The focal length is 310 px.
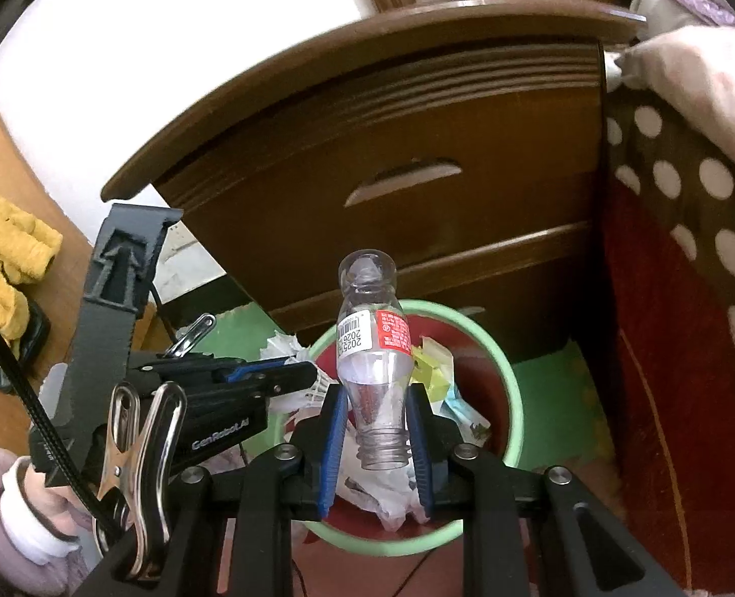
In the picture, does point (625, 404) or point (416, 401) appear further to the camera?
point (625, 404)

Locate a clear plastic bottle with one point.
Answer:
(373, 343)

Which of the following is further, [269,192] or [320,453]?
[269,192]

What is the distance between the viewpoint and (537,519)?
5.6cm

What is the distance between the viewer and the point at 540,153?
208mm

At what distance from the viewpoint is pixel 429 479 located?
2.68 inches

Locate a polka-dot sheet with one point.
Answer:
[691,186]

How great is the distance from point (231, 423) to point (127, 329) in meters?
0.061

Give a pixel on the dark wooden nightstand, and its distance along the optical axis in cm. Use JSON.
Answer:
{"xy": [404, 141], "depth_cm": 20.3}

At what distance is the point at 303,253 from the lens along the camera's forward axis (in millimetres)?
280

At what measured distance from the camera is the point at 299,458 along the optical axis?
0.073 meters

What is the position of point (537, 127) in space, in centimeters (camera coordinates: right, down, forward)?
(13.1, -13.6, 19.0)

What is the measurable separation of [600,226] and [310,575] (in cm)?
65.2

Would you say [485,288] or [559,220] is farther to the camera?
[485,288]

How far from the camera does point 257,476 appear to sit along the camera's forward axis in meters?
0.065

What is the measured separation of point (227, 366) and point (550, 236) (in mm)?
314

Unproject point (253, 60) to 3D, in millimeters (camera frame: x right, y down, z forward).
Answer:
(-64, -131, 125)

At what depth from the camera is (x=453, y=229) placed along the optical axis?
271mm

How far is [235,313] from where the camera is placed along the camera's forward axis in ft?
2.775

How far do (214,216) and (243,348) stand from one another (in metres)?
0.580
